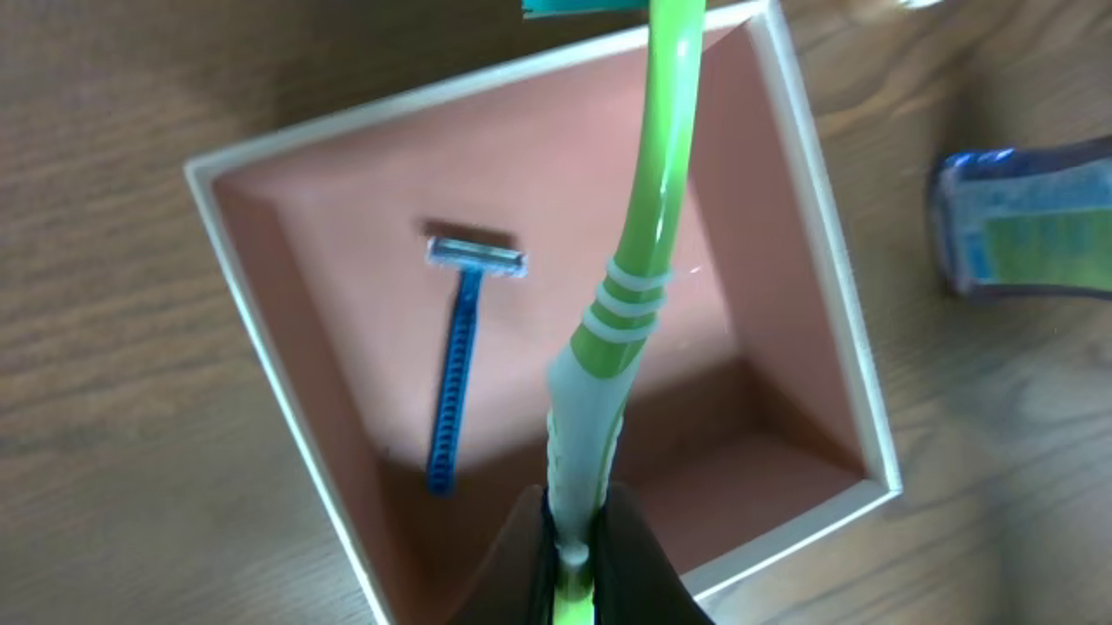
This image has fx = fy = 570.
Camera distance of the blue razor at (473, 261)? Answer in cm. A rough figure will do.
26
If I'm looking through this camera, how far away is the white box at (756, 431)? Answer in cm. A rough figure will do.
30
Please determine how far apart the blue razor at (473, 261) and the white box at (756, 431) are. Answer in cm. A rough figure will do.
17
